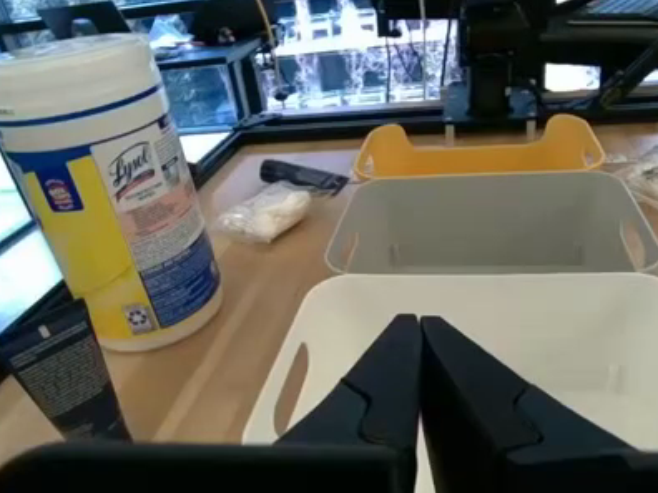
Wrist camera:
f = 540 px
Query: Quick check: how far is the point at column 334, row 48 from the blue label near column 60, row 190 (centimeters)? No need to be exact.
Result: Just about 317 centimeters.
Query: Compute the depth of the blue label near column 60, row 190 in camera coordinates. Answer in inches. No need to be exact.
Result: I'd say 14 inches.
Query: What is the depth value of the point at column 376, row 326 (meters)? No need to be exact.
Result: Looks like 0.31 meters.
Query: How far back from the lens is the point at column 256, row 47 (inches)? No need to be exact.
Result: Around 86 inches.
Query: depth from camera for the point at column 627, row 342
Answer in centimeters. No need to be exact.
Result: About 28 centimeters.
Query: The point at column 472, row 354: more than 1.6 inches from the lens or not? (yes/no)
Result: yes
